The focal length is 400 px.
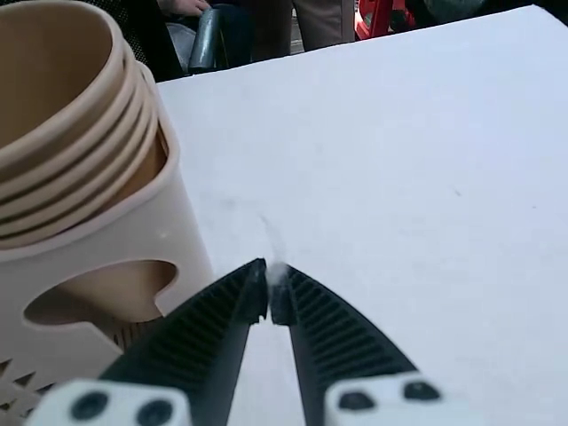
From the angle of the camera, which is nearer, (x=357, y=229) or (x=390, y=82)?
(x=357, y=229)

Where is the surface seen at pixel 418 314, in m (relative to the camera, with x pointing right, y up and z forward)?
(0.084, -0.066, 0.245)

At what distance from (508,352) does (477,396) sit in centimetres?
3.3

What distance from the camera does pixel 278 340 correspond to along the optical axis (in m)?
0.24

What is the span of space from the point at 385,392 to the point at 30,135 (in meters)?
0.09

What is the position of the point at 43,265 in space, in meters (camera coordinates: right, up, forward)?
(-0.064, -0.016, 0.109)

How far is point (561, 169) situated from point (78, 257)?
1.098 ft

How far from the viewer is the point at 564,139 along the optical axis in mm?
324

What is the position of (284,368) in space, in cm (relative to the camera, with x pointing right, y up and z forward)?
(0.3, -9.3, 23.1)

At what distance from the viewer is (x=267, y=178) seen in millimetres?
318

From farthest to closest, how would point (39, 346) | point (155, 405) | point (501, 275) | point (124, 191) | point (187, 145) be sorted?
1. point (187, 145)
2. point (501, 275)
3. point (39, 346)
4. point (124, 191)
5. point (155, 405)

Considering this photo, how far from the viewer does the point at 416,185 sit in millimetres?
305

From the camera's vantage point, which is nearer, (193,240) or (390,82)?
(193,240)

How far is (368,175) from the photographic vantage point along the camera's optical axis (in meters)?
0.31

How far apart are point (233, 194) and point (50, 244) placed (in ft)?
0.69

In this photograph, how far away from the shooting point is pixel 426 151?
326 mm

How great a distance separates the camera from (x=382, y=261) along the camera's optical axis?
0.27 m

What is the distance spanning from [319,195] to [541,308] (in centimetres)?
15.7

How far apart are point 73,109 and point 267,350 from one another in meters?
0.19

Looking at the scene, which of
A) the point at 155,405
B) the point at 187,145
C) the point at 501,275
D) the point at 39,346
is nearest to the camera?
the point at 155,405

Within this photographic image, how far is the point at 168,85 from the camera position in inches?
15.75

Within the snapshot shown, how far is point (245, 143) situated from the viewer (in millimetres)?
344
